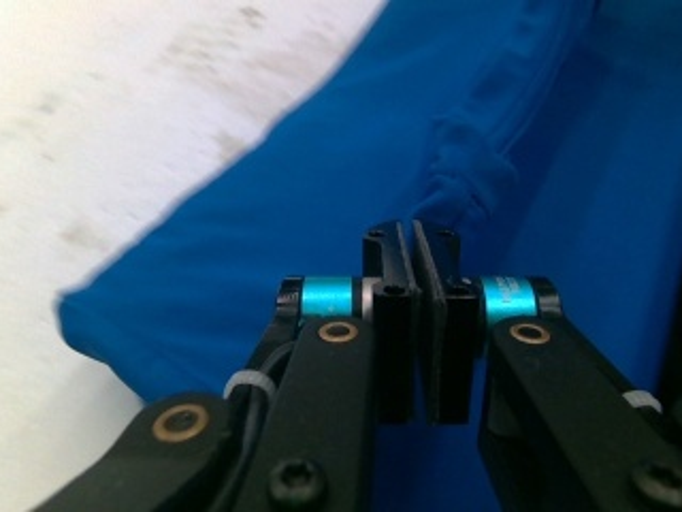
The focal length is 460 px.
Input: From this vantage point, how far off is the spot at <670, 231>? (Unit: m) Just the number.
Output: 0.149
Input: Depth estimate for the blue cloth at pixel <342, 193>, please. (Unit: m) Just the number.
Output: 0.184
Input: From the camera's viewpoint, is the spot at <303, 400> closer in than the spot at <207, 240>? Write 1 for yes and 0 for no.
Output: 1
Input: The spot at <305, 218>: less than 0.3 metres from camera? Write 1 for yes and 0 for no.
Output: 1
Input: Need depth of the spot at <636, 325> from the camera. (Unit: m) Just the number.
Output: 0.124
